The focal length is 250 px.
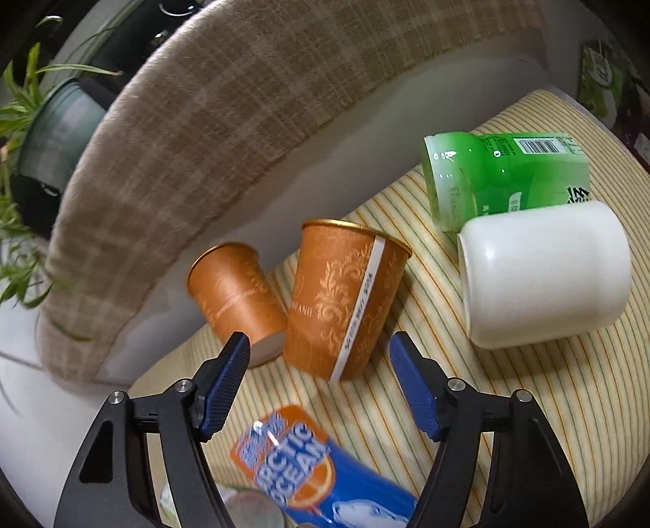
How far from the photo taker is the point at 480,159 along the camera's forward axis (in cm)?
10.8

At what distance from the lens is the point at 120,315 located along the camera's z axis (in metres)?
0.24

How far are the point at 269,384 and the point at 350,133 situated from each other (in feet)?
0.76

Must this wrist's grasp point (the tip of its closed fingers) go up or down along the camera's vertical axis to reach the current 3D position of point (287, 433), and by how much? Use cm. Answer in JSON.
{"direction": "down", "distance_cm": 6.1}

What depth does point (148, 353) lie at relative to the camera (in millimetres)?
329

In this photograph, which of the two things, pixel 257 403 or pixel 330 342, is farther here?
pixel 257 403

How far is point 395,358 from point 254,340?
9.9cm

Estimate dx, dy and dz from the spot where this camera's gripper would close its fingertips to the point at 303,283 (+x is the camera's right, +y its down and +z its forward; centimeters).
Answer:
(-1.0, -2.9, 1.0)

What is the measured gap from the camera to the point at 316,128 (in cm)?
18.1

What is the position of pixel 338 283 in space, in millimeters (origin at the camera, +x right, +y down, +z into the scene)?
(9, 7, 128)

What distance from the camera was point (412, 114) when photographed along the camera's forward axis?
19.9 centimetres

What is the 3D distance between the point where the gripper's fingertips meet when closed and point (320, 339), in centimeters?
0.2

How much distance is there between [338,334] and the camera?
0.13 m

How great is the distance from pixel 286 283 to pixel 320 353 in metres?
0.10

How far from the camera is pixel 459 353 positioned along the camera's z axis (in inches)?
5.55

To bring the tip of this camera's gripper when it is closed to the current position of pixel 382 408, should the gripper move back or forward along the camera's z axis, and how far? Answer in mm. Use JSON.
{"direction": "forward", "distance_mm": 23}

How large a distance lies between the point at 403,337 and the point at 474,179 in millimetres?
91

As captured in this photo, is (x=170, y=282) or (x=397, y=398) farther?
(x=170, y=282)

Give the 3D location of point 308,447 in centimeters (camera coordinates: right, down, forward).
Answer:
(-0.7, 10.4, 12.0)

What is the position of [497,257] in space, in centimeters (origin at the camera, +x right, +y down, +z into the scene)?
(7.6, -0.5, 8.7)

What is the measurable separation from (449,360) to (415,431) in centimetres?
5.5

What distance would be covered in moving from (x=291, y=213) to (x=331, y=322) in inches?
5.76

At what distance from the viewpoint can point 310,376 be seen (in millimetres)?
185

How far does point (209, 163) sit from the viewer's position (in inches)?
6.49

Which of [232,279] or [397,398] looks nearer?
[397,398]

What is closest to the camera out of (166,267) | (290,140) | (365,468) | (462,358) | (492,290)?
(492,290)

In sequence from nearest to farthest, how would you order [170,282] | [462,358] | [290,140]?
[462,358] < [290,140] < [170,282]
